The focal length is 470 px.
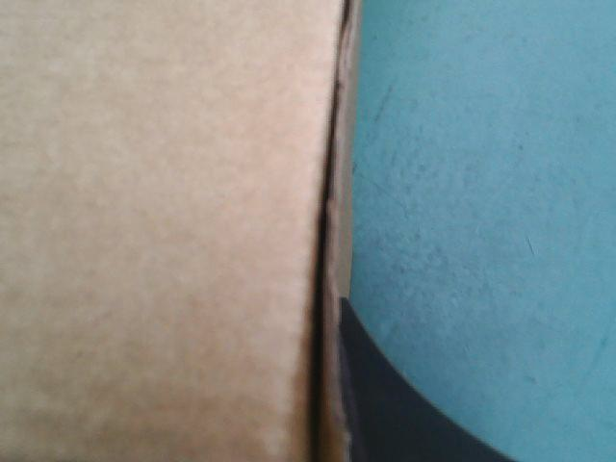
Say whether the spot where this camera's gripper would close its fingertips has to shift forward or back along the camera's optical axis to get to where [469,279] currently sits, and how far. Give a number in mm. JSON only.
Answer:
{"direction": "forward", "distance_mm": 114}

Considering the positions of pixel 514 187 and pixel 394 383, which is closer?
pixel 394 383

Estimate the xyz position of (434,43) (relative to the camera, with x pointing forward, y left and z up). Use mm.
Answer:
(285, -76, 98)

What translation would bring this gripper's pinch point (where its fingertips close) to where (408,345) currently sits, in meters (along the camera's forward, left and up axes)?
(0.109, -0.048, -0.034)

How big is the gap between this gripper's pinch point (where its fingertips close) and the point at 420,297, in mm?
128

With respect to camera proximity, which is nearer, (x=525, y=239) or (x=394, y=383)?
(x=394, y=383)

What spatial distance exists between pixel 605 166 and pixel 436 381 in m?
0.14

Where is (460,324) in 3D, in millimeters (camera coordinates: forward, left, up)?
(230, -74, -56)

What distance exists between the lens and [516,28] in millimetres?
278

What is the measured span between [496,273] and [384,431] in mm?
187

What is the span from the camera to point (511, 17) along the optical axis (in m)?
0.28

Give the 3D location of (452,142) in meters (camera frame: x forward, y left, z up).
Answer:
(0.262, -0.080, 0.036)

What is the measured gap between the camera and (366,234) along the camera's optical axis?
252mm

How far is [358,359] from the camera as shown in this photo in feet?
0.29

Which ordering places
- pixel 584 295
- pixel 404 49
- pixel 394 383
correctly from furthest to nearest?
1. pixel 404 49
2. pixel 584 295
3. pixel 394 383

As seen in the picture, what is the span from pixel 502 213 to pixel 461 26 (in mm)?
119

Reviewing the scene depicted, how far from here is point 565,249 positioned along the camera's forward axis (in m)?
0.23

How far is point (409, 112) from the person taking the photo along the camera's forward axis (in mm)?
273

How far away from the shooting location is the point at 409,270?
24.3 cm

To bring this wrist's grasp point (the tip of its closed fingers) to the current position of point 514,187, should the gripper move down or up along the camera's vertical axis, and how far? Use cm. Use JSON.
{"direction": "up", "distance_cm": 4.3}

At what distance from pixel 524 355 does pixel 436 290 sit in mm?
48

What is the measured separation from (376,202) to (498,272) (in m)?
0.07

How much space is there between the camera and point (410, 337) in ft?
0.76

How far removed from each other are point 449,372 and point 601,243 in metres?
0.10

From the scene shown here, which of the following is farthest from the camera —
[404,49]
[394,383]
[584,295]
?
[404,49]

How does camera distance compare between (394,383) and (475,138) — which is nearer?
(394,383)

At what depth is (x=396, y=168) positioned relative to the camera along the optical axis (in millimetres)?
262
